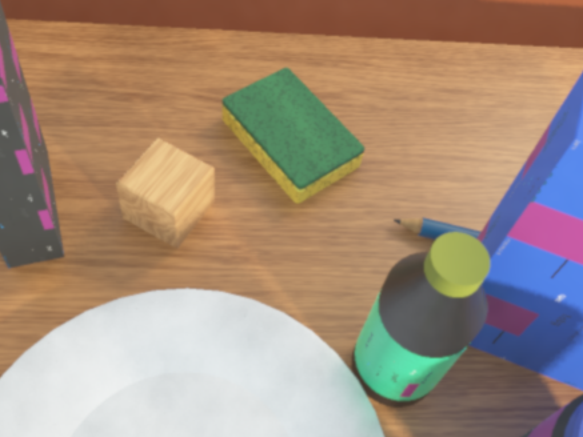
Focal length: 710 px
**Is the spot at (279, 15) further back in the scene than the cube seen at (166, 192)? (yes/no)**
Yes

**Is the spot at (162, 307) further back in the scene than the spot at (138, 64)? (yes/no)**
No

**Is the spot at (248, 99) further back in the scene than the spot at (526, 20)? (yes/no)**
No

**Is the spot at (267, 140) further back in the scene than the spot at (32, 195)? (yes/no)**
Yes

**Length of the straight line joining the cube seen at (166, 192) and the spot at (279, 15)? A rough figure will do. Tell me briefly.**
I get 349mm.

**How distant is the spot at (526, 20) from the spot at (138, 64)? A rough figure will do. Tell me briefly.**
Looks like 432mm.

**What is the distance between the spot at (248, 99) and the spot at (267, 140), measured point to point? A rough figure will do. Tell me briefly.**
Roughly 42mm.

